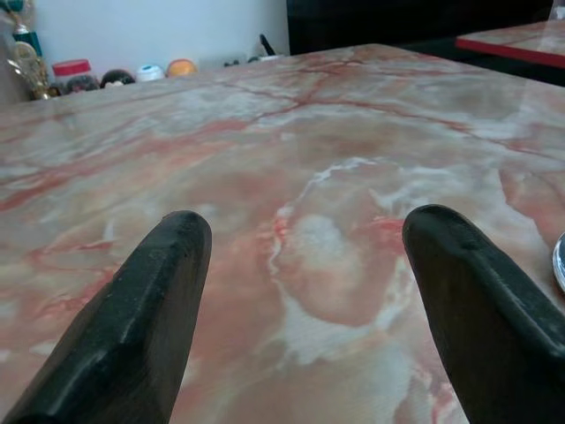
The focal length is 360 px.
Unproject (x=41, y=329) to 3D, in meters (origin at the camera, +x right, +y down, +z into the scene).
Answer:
(-0.134, 0.066, 0.194)

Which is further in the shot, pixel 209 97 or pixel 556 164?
pixel 209 97

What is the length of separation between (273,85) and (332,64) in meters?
0.151

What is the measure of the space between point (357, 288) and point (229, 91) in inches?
17.73

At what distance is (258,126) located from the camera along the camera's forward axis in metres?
0.416

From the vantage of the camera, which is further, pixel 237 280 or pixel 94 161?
pixel 94 161

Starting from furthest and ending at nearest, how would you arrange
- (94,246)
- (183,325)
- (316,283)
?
(94,246) > (316,283) > (183,325)

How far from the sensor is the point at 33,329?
19.4cm

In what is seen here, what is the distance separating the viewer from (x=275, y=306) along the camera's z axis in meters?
0.189

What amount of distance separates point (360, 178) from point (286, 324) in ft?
0.499

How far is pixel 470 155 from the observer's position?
0.306 m

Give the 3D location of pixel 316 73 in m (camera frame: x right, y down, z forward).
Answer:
(0.056, -0.232, 0.602)

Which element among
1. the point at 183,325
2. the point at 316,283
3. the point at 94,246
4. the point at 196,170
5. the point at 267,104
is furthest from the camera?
the point at 267,104

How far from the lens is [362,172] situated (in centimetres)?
29.8

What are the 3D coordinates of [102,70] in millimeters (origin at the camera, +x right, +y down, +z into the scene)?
(-566, -437, 1103)

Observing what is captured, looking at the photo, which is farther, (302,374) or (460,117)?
(460,117)

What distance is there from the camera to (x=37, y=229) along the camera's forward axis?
279 mm

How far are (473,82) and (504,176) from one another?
0.271 metres

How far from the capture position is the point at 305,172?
30.9cm

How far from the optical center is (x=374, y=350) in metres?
0.162

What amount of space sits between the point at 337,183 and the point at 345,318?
13.5 cm

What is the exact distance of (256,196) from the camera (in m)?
0.284

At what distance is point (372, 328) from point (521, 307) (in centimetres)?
12.0
